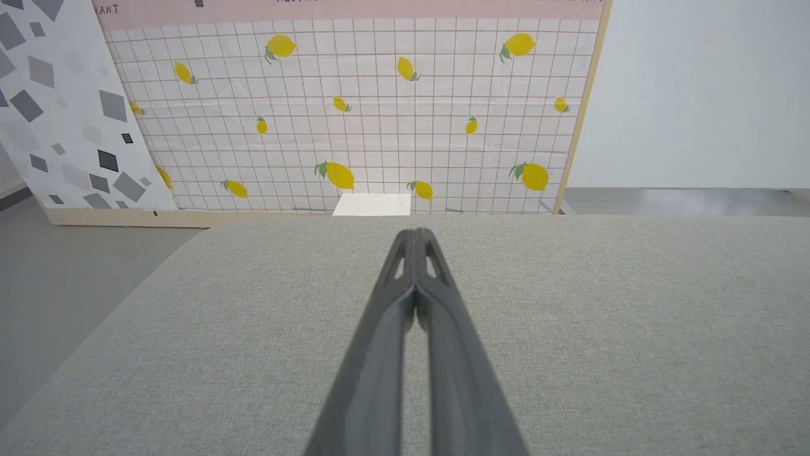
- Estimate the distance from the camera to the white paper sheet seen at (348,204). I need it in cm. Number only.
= 93.2
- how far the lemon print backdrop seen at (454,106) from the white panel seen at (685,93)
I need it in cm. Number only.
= 77.7
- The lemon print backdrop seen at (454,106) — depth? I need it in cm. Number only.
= 82.9
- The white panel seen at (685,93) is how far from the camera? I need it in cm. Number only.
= 94.8
